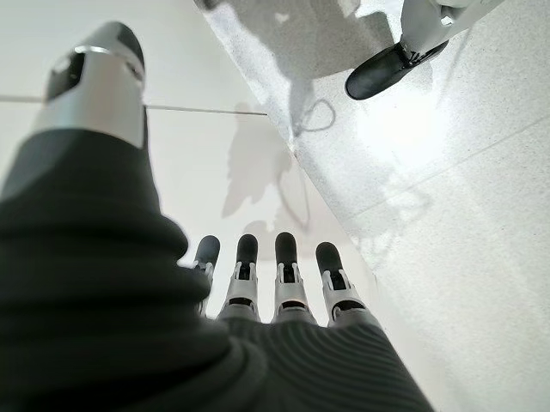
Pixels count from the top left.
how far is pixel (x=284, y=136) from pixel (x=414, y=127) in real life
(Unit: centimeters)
Approx. 25.8 centimeters
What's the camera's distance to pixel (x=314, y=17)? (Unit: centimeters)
Approx. 53.6 centimeters
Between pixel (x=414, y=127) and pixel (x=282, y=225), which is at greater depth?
Pixel (x=414, y=127)
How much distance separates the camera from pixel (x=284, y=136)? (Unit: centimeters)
Approx. 60.8 centimeters
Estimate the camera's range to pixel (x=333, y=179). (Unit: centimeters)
Approx. 60.5 centimeters
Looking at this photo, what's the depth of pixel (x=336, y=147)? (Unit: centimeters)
Approx. 58.5 centimeters
